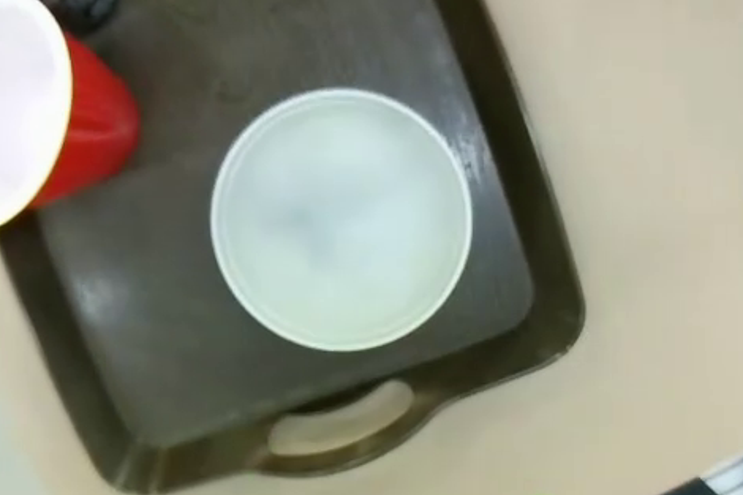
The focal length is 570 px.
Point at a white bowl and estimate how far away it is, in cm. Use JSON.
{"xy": [343, 196], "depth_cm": 28.7}
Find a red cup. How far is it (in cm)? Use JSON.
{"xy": [8, 117], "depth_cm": 17.7}
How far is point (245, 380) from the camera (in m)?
0.314
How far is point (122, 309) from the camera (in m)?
0.299
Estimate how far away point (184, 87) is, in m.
0.271
